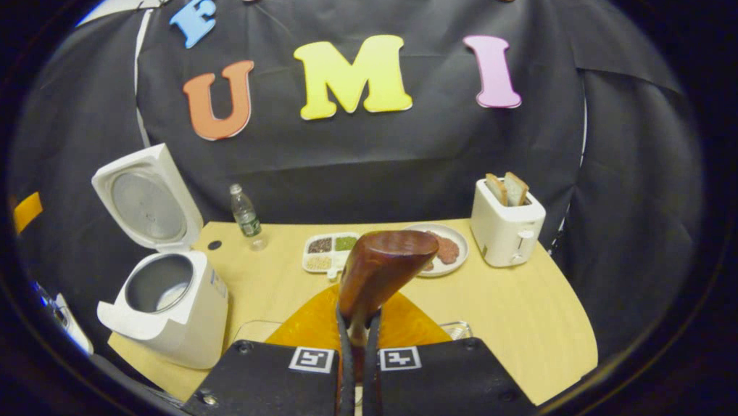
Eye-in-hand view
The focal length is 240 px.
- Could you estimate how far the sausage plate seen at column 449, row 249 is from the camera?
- 58.1 cm
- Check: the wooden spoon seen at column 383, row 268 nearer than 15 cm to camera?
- Yes
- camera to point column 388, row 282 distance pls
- 8.5 cm
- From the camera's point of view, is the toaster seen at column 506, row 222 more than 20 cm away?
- Yes
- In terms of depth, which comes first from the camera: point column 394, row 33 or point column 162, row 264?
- Point column 162, row 264
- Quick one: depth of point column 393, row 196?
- 80.8 cm
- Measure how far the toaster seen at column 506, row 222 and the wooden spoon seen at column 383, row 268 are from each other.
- 45.6 cm
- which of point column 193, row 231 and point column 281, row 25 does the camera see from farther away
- Point column 281, row 25
